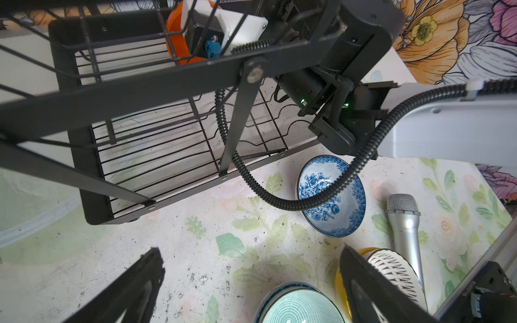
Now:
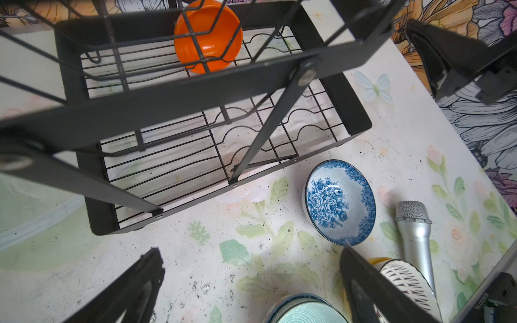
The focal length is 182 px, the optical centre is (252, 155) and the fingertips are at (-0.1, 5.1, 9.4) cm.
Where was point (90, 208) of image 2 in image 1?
[85, 200]
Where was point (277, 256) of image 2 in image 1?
[271, 249]
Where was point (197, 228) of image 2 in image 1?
[194, 222]
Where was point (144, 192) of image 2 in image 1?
[138, 186]
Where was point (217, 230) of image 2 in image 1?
[213, 224]
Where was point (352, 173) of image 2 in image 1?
[343, 167]
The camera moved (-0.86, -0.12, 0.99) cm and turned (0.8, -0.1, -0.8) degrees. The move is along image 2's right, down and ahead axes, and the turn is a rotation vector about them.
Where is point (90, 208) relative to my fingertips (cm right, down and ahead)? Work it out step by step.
In image 1: (85, 200)
Lens distortion: small
Corrected for the turn = (85, 200) rotated by (-0.8, 0.1, 0.8) degrees = (84, 200)
Shift in y = 200 - 208 = -8 px, too small to triangulate
Depth by eye ≈ 19.2 cm
Right of the camera ≈ -17.1 cm
Down from the camera ≈ 5.3 cm
From the fingertips = (right, down, depth) - fingertips = (-17.1, 5.3, 19.2) - (-0.1, 5.1, 9.4) = (-17.0, 0.2, 9.8) cm
Between the fingers? no
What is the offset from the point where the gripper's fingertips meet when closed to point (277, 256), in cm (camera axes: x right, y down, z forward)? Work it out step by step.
In image 1: (271, 249)
Lens distortion: small
Corrected for the turn = (271, 249) rotated by (-0.8, 0.1, 0.8) degrees = (270, 253)
Shift in x = 270 - 277 = -7 px, too small to triangulate
Depth by eye ≈ 28.1 cm
Right of the camera ≈ 3.9 cm
Down from the camera ≈ 14.7 cm
From the fingertips = (right, down, depth) - fingertips = (3.9, 14.7, 28.1) - (-0.1, 5.1, 9.4) = (4.0, 9.6, 18.7) cm
Between the fingers? no
